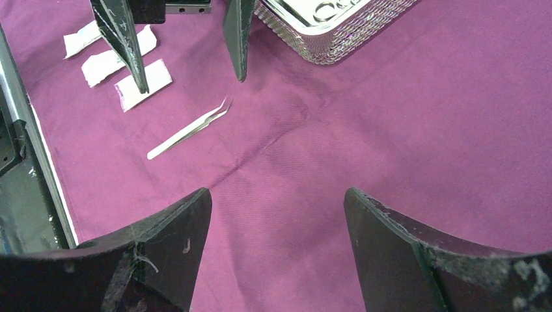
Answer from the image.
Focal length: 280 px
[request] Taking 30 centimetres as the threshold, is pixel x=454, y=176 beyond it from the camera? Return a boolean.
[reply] false
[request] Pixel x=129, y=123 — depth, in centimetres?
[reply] 34.9
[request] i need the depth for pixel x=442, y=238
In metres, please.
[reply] 0.081
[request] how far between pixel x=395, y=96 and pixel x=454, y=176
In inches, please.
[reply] 3.7
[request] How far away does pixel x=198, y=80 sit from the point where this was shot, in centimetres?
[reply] 34.6
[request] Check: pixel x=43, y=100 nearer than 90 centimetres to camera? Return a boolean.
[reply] true
